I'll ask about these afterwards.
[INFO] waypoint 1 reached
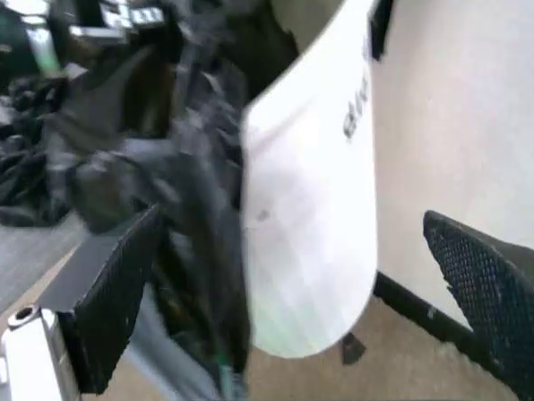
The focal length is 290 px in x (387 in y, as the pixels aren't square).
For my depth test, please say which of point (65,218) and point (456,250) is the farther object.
point (65,218)
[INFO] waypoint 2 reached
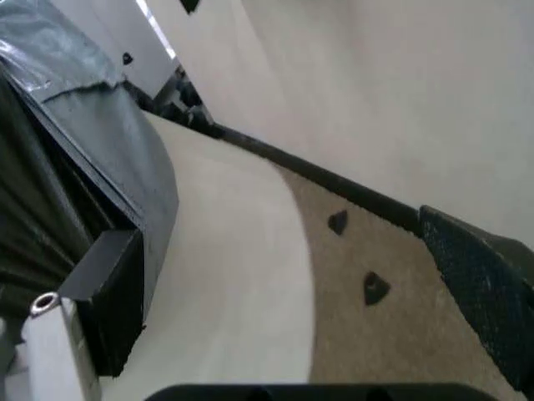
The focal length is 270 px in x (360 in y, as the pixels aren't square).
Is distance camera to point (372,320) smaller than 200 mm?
no
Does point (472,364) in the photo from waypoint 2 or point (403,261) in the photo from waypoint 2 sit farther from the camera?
point (403,261) in the photo from waypoint 2
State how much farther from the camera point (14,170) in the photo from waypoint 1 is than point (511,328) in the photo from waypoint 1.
736 mm
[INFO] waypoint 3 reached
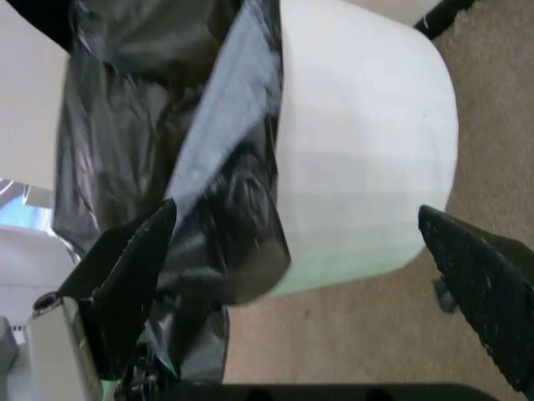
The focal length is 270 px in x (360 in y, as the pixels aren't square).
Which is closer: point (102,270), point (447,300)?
point (102,270)
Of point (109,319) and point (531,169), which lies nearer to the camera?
point (109,319)
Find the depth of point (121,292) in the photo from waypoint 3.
77 mm
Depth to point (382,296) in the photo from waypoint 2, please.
489 mm
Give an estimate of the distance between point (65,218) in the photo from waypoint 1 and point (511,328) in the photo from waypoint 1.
984 mm
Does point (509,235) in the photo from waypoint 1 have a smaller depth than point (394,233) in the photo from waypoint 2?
yes
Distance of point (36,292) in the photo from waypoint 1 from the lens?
685 mm
